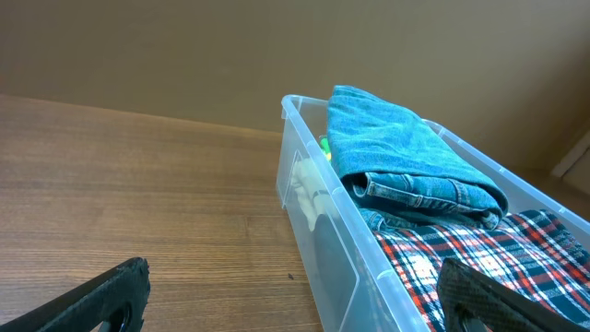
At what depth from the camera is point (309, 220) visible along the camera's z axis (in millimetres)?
320

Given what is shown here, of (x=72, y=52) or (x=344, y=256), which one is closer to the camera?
(x=344, y=256)

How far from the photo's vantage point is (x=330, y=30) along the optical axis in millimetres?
549

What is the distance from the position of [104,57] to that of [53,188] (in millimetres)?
266

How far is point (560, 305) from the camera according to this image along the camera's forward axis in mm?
231

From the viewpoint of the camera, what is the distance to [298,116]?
352 mm

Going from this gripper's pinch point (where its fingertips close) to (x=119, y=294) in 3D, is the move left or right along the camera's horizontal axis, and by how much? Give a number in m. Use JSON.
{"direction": "left", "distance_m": 0.047}

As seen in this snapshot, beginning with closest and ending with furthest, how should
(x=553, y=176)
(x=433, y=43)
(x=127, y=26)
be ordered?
(x=127, y=26), (x=433, y=43), (x=553, y=176)

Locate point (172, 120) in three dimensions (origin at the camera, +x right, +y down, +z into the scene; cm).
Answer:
(-23.5, -8.9, 57.0)

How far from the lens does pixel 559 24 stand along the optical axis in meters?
0.633

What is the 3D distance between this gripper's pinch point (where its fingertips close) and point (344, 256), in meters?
0.144

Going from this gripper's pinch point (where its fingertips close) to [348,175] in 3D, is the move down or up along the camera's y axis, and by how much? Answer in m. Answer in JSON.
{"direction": "up", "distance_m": 0.025}

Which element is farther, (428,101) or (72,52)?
(428,101)

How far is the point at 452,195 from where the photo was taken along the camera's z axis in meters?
0.283

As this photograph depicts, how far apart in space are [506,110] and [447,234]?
64.9 centimetres

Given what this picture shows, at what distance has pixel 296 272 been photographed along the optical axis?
0.324 metres

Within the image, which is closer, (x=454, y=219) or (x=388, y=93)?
(x=454, y=219)

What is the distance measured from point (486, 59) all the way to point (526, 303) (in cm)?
73.6

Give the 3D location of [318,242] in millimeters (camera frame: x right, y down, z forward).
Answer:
(22, 73, 289)

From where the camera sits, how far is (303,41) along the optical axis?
1.803 ft

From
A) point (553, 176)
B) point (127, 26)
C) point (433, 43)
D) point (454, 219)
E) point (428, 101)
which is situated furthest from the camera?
point (553, 176)

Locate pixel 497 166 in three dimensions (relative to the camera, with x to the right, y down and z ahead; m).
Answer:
(0.267, 0.000, 0.394)

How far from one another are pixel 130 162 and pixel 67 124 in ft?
0.481

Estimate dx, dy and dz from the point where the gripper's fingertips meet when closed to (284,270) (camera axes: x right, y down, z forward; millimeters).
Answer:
(-11, 78, 227)

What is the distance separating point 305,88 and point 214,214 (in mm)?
341

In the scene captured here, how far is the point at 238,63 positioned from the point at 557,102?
802 mm

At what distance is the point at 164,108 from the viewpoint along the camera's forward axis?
56.8 cm
